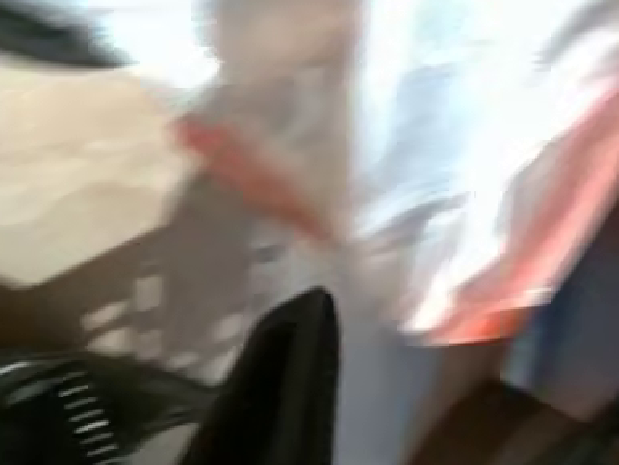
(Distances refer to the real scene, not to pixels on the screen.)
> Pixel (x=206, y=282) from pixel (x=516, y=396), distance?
720 millimeters
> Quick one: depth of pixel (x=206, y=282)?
961 millimeters
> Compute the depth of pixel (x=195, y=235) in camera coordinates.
922 millimeters
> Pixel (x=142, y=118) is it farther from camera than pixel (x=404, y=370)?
no
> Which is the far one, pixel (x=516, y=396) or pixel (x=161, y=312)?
pixel (x=516, y=396)
